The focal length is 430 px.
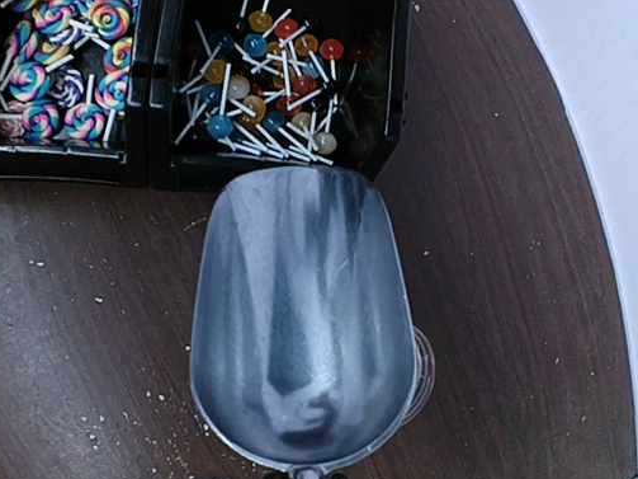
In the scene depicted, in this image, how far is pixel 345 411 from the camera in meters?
0.104

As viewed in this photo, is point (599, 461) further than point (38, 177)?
Yes

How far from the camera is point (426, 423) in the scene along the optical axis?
0.357 meters

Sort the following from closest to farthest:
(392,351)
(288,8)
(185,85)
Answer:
1. (392,351)
2. (185,85)
3. (288,8)

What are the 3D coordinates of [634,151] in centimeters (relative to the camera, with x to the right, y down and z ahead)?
(38.8, -11.1, 42.4)

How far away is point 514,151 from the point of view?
1.387 feet

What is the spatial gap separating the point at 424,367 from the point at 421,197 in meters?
0.149

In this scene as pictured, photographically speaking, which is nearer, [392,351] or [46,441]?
[392,351]

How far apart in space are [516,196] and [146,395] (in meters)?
0.392

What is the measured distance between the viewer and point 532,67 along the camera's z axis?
453mm

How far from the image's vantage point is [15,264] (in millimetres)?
251

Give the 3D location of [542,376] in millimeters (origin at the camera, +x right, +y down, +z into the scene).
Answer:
(249, 148, 416)

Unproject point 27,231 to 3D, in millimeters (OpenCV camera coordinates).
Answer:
(-206, -8, 256)

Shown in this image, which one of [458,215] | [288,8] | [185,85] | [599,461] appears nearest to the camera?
[185,85]

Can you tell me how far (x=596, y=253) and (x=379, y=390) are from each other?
49.6 cm

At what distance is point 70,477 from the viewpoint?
9.76 inches

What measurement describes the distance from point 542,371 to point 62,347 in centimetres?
46.1

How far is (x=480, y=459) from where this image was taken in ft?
1.242

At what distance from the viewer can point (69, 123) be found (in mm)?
219

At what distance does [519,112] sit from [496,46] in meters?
0.081

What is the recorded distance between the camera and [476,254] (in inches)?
15.34

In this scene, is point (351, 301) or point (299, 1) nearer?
point (351, 301)
